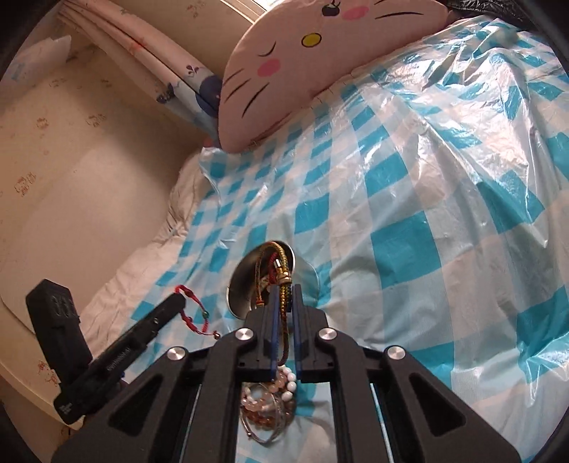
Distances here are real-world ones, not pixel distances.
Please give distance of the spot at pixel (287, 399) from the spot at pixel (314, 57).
Estimated: 0.858 m.
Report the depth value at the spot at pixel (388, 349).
The camera is 0.065 m from the spot at pixel (388, 349).
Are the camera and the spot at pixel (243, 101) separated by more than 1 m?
Nope.
